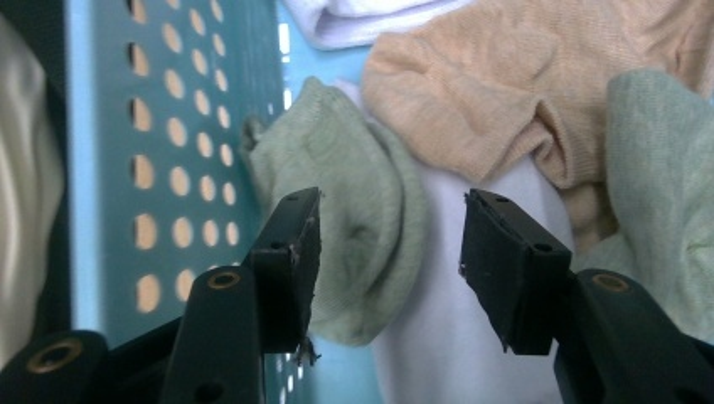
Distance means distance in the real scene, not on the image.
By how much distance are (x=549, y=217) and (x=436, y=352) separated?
6.3 cm

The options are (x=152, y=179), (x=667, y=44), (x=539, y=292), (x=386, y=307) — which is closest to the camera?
(x=539, y=292)

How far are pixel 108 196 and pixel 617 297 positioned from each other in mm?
103

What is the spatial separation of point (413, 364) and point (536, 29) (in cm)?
13.1

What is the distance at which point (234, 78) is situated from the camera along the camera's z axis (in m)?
0.153

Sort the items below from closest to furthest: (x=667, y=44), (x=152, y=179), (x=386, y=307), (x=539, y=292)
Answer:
(x=539, y=292), (x=152, y=179), (x=386, y=307), (x=667, y=44)

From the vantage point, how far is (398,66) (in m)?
0.145

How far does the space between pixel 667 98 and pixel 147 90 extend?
14.5cm

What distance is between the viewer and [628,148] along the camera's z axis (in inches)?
4.12

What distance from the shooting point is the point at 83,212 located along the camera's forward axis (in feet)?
0.252

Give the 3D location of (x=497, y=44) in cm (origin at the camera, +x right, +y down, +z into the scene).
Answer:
(5.5, -6.1, 14.1)

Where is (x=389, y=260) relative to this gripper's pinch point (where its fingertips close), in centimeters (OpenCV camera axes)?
(0.2, 1.2, 0.3)

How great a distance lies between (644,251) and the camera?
0.104 meters

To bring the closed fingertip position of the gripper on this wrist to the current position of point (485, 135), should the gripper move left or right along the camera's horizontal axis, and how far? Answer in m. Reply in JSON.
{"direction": "right", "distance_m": 0.035}

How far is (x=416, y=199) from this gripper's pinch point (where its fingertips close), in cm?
1.3

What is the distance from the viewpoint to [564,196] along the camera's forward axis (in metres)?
0.135

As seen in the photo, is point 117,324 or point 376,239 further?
point 376,239

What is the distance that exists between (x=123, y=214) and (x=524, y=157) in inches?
4.95

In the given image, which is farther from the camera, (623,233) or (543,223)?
(543,223)

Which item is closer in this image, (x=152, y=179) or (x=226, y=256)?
(x=152, y=179)

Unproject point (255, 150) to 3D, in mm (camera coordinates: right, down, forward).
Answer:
(-37, -19, 135)

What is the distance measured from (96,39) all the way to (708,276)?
181mm

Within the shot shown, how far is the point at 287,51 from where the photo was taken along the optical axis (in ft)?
0.538

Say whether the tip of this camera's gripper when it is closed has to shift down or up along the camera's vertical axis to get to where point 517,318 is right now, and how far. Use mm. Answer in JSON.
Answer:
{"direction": "down", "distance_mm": 17}

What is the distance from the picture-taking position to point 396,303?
117mm

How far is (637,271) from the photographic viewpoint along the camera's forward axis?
10.5 centimetres

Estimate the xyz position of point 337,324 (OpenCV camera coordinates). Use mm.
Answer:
(-6, 40, 120)
